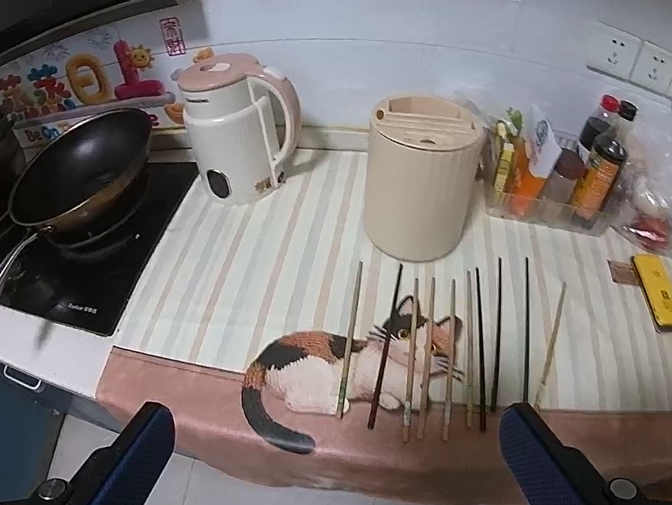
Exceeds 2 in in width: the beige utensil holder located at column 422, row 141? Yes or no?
yes
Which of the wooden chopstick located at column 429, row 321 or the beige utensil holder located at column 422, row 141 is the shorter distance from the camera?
the beige utensil holder
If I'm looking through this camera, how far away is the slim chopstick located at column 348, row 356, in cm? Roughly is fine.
49 cm
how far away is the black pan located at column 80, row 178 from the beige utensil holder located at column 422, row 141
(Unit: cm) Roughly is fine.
66 cm
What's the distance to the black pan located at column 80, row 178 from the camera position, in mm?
655 mm
